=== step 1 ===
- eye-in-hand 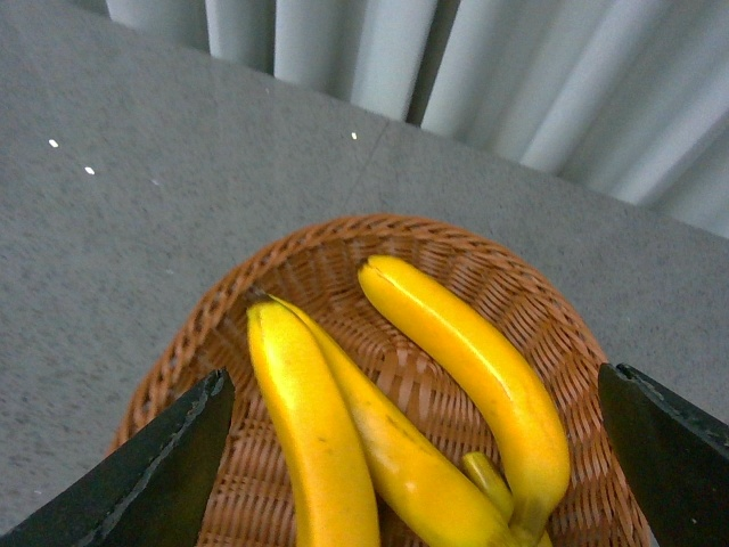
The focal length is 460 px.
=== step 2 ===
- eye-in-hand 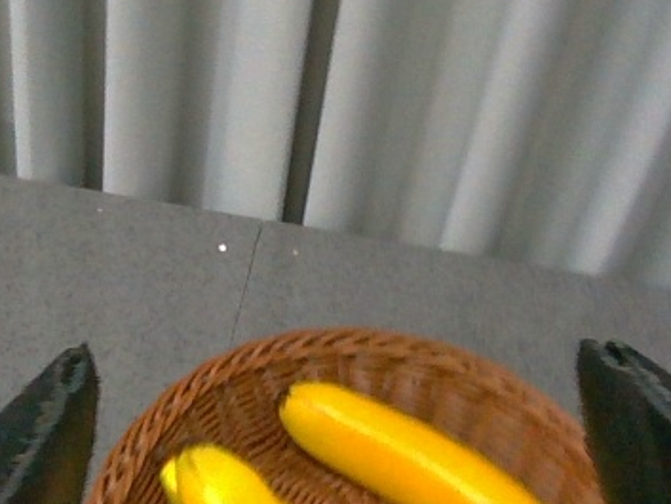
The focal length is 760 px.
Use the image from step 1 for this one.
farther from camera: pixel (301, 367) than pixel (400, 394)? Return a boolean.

False

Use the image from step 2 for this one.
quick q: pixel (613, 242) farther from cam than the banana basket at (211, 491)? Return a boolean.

True

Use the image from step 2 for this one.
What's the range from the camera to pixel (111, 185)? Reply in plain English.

Approximately 0.639 m.

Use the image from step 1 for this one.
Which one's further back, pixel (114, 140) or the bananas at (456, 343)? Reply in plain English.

Pixel (114, 140) lies farther out.

